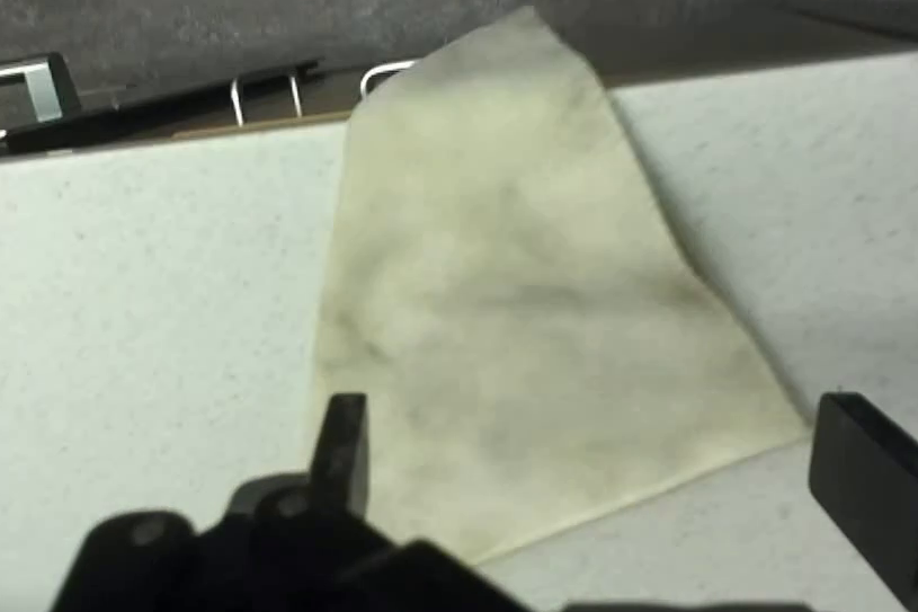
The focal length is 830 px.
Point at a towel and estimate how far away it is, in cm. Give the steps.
Position in the image: (513, 336)
Edges: (360, 104), (607, 513)
Span in the image = sqrt((607 - 360)^2 + (513 - 104)^2) = 478 px
Real span: about 20.4 cm
Distance from the camera = focal length * real span / span in the image = 830 * 20.4 / 478 = 35.4 cm
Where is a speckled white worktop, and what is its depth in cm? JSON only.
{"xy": [76, 358], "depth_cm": 41.9}
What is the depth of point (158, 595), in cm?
9.6
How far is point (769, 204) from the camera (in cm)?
30.2
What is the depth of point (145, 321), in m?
0.399
